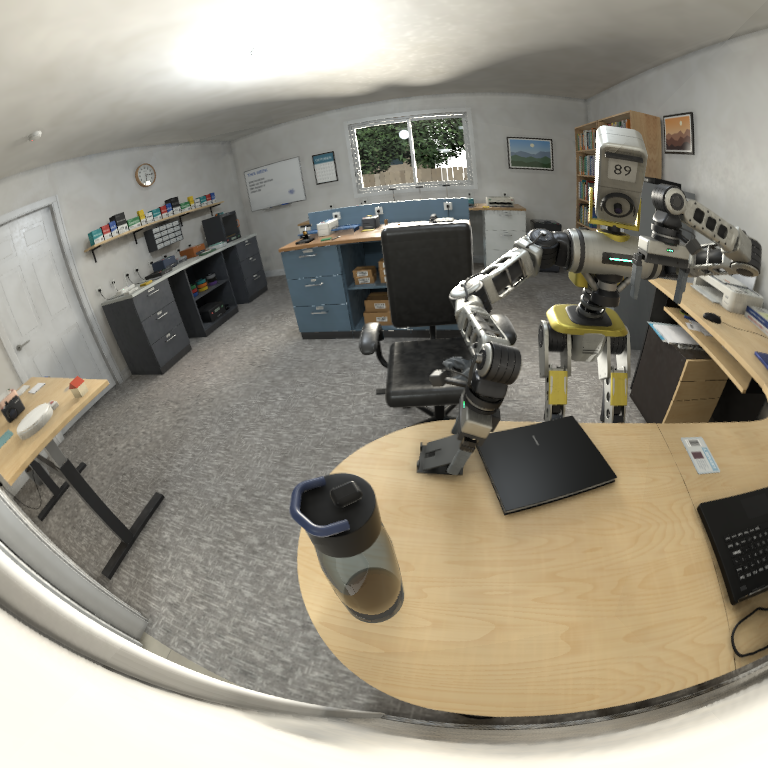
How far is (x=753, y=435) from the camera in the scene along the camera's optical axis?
0.519 m

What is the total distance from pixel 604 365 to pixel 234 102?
3.794 meters

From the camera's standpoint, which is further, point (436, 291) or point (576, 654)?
point (436, 291)

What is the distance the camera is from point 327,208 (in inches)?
177.24

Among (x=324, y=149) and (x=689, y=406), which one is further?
(x=324, y=149)

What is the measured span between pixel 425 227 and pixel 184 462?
1.910m

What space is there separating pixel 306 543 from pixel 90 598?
1080 mm

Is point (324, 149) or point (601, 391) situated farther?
point (324, 149)

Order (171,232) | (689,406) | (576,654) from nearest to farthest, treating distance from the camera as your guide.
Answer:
(576,654), (689,406), (171,232)

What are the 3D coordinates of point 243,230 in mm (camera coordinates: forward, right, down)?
(4786, -2257, -2466)

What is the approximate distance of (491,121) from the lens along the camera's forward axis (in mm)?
3326

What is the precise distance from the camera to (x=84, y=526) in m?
1.388

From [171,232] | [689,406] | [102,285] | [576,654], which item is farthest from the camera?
[171,232]

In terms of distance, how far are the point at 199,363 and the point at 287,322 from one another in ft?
3.316

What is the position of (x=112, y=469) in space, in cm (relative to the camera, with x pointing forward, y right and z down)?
(180.7, -190.0, 59.8)

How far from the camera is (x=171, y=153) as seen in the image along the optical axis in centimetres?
302.8

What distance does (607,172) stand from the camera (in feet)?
1.877

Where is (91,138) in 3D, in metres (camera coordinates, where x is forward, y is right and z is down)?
(1.627, -2.569, -2.156)

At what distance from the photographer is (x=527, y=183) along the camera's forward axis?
12.154 ft

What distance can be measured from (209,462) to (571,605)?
6.403 feet

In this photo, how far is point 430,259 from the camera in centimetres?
154.6

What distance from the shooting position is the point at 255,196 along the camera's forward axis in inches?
178.63

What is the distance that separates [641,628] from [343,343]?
107.68 inches
